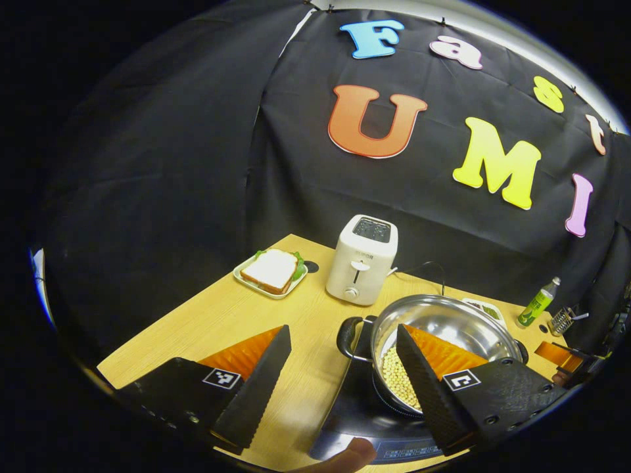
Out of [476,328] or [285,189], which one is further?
[285,189]

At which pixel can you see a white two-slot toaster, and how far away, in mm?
(363, 259), 381 mm

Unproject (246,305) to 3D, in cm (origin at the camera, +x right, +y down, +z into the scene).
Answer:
(-13.8, 14.8, 37.2)

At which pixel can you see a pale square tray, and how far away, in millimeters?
[274,293], 407 millimeters

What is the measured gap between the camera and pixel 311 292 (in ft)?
1.470

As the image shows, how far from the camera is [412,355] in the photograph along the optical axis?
0.318ft

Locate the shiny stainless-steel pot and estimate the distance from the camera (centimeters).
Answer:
(457, 322), 27.0 centimeters

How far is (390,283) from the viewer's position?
524 millimetres

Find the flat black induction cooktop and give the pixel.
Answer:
[351,420]

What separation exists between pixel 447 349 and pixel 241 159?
76.2cm

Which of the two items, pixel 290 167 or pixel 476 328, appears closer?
pixel 476 328

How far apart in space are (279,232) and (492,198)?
0.796m

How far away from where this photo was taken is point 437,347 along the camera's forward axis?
94 millimetres

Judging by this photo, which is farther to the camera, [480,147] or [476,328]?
[480,147]

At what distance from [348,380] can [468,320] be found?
23.0 cm

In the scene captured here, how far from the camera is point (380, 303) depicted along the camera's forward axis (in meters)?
0.443

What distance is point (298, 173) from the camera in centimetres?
69.4

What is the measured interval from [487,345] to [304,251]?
53.7 centimetres

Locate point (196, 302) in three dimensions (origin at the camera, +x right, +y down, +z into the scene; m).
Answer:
(-0.234, 0.139, 0.340)

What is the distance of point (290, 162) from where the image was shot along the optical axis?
0.685 meters

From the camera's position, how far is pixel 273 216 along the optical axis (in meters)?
0.779
